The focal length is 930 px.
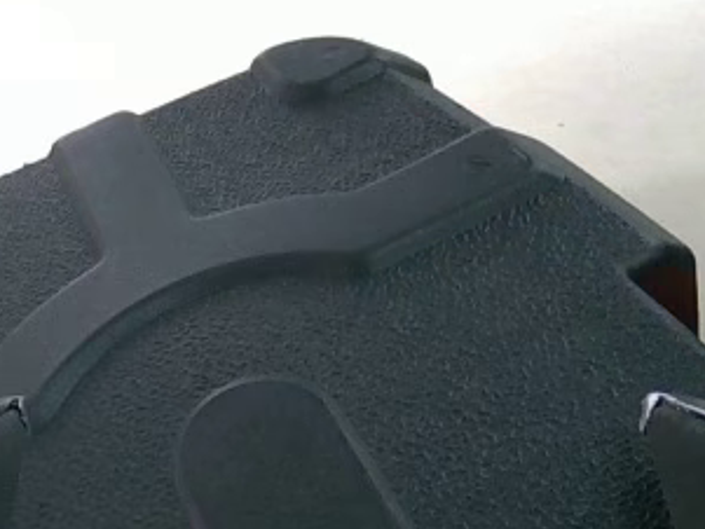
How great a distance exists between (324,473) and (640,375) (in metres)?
0.040

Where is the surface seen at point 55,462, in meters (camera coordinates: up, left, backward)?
(-0.026, 0.039, -0.116)

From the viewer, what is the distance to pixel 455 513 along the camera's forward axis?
4.06 inches

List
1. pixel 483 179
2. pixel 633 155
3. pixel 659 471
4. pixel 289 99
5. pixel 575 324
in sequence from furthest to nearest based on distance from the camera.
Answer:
pixel 633 155 > pixel 289 99 > pixel 483 179 > pixel 575 324 > pixel 659 471

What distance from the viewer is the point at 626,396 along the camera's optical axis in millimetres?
112

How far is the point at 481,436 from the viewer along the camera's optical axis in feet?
0.364

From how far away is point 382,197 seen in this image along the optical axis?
0.475 ft

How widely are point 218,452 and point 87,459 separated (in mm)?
18

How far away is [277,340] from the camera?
0.127 m

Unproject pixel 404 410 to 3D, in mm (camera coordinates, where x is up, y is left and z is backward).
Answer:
(-18, -6, -115)

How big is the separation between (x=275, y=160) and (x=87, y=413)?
6.0 cm

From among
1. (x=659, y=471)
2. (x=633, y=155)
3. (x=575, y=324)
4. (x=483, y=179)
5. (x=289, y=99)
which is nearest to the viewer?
(x=659, y=471)

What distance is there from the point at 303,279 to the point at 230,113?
0.175 feet

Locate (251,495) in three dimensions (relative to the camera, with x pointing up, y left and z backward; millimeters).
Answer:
(-28, 12, -107)

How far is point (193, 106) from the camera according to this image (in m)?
0.180

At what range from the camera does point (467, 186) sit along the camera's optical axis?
144 mm

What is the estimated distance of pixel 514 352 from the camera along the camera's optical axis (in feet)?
0.394

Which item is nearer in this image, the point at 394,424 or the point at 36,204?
the point at 394,424

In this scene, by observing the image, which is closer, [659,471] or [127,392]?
[659,471]

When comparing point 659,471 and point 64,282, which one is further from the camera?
point 64,282

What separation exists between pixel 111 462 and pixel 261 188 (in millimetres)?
59

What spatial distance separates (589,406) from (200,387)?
50 millimetres

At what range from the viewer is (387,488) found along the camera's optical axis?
0.350 ft
